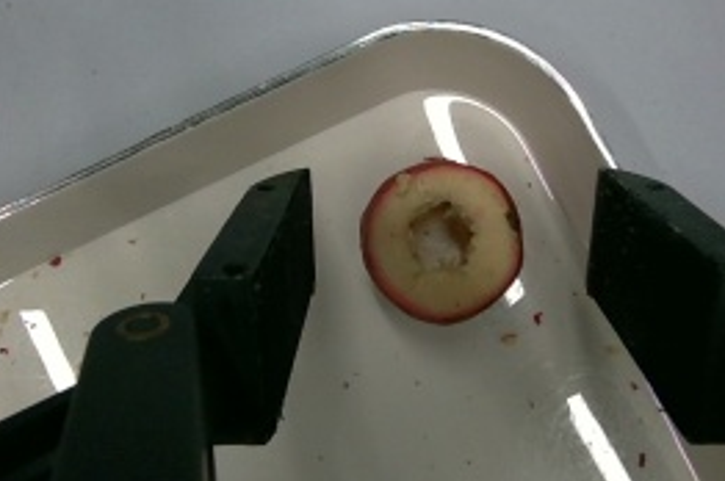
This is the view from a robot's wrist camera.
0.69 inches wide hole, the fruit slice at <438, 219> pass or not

no

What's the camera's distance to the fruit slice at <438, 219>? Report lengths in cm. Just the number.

10.7

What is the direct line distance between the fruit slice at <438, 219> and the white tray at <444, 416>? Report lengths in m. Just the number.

0.041

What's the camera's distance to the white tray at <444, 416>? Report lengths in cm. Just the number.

11.7

